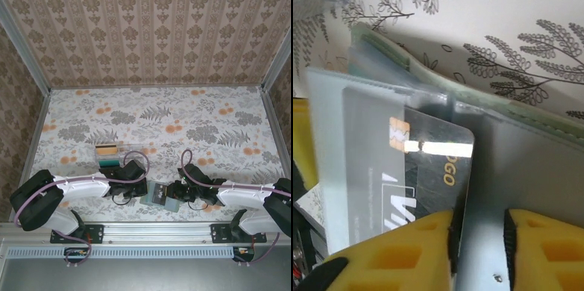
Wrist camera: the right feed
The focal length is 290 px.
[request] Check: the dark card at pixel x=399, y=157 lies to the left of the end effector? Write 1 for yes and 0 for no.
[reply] 1
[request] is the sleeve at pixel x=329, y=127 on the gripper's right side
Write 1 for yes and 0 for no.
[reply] 0
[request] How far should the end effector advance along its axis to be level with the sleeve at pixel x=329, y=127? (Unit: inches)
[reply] around 1.2 in
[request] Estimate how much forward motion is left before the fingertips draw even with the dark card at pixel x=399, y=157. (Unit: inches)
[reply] around 0.5 in
